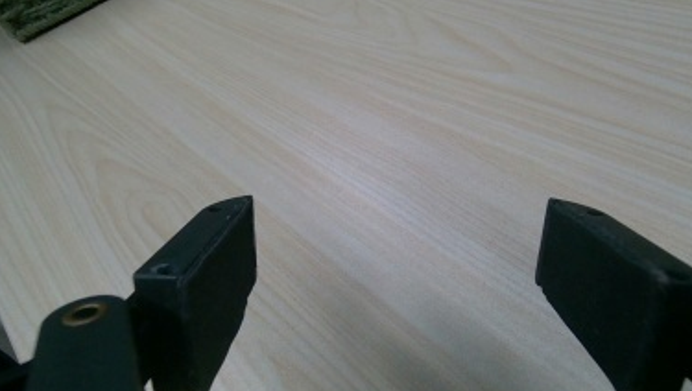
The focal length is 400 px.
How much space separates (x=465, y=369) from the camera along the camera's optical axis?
12.4 centimetres

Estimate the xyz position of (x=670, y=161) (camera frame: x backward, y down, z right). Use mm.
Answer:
(-151, -13, 126)

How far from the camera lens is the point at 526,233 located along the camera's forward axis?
0.146 meters

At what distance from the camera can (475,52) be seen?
0.211 m

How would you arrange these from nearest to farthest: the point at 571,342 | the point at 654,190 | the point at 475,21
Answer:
the point at 571,342
the point at 654,190
the point at 475,21

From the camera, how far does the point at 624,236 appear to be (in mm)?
74

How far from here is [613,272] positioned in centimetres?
7.2

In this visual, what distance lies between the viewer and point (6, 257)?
191mm

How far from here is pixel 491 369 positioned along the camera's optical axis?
0.123 meters

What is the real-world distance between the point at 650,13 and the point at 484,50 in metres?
0.087

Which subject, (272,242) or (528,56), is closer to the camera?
(272,242)

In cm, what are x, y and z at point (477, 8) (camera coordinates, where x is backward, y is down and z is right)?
(-23.3, -11.1, 7.8)

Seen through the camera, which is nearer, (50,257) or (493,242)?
(493,242)

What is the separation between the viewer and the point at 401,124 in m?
0.191

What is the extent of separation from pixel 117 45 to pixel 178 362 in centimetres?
30.1

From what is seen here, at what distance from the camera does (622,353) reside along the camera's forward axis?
0.228 ft

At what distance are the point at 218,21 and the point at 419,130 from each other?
0.185 metres

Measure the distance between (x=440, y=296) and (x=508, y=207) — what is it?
45 millimetres

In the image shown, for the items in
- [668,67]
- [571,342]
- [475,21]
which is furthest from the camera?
[475,21]

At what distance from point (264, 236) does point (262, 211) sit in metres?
0.013

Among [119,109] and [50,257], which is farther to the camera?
[119,109]

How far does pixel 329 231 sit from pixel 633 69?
16.0 cm

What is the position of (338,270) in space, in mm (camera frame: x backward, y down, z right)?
(-153, 28, -3)
